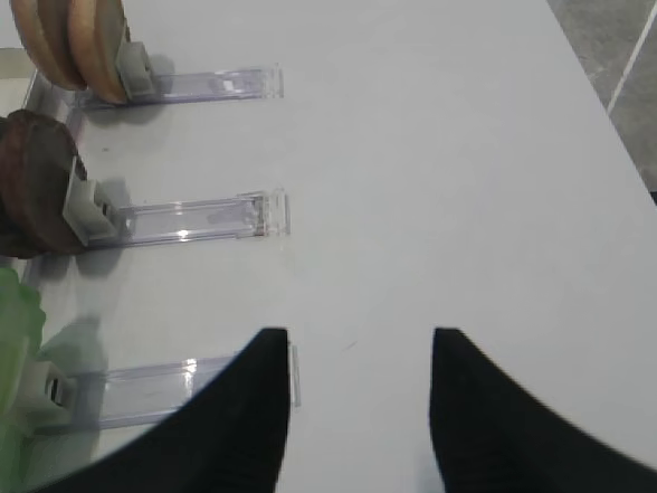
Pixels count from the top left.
Q: Along the approach direction, how far is the patties seen at column 34, row 185 past the fingertips? (Unit: millimeters)
A: about 206 millimeters
Q: Operator check: the patties seen at column 34, row 185 left or right of TCP?
A: left
